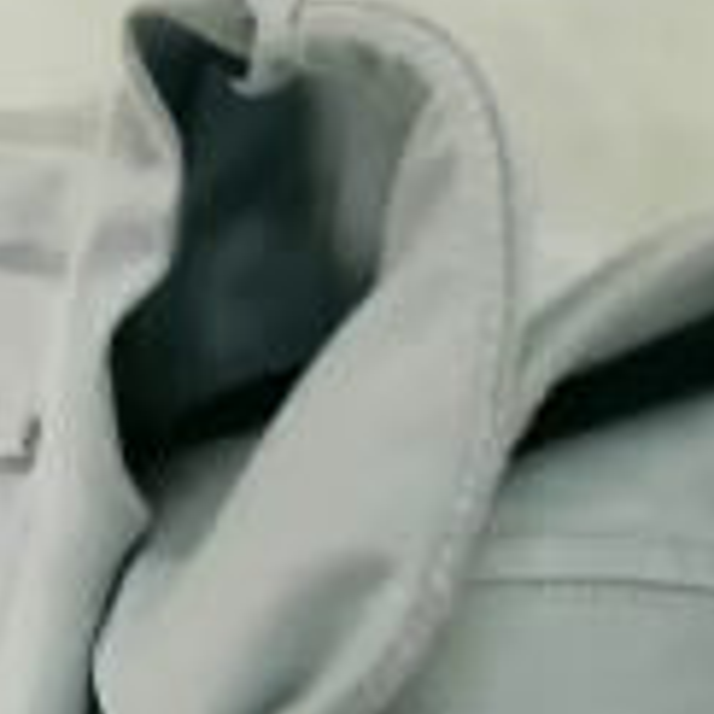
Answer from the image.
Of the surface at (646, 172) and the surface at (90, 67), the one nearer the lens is the surface at (646, 172).
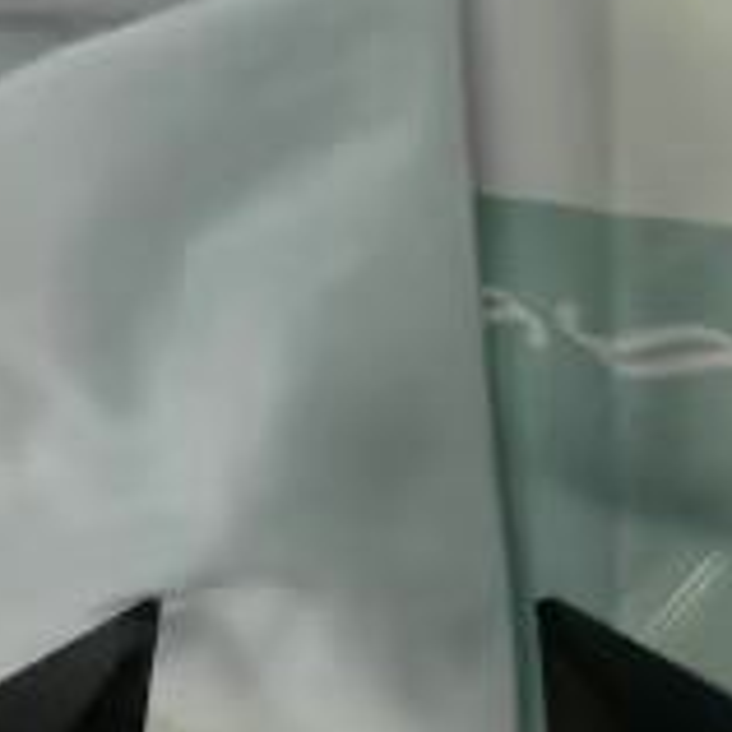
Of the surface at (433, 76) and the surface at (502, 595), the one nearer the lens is the surface at (433, 76).
